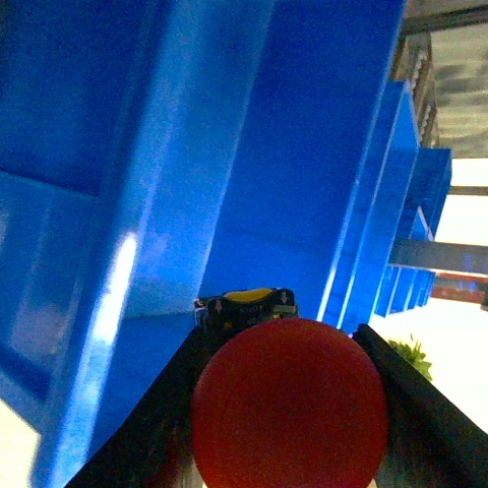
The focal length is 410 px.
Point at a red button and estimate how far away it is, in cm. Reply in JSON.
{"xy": [289, 407], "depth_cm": 6.9}
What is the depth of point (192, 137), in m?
0.469
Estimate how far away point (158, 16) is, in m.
0.170
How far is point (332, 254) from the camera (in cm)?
48.5
